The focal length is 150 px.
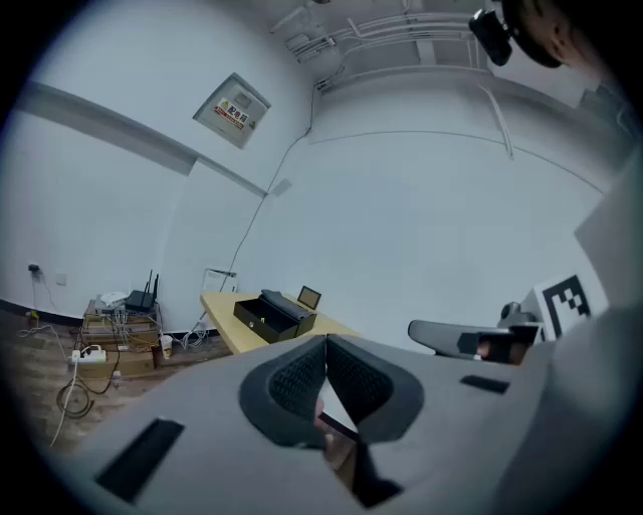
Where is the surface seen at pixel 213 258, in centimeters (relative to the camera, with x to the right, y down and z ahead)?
(-90.3, 1.1, 109.5)

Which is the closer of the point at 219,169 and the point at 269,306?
the point at 269,306

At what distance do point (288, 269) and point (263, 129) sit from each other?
4.076 feet

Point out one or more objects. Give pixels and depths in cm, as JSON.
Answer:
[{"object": "box", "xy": [273, 315], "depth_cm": 59.8}]

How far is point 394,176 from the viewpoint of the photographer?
840 millimetres

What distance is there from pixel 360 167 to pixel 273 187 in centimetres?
77.9

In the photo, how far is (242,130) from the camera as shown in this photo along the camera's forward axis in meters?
0.949

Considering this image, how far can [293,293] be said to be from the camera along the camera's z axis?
41.48 inches

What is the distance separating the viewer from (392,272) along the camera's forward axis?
0.758 m

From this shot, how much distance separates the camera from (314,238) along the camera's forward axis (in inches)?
41.46

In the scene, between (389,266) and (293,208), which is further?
(293,208)

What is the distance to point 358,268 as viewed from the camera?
858 millimetres

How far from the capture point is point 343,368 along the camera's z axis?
0.087m

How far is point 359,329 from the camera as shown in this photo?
785mm

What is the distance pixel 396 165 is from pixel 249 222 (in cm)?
125.9

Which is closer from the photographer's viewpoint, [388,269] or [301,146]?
[388,269]

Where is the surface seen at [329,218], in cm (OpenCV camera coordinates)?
(4.4, -26.2, 102.5)

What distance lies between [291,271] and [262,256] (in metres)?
0.379
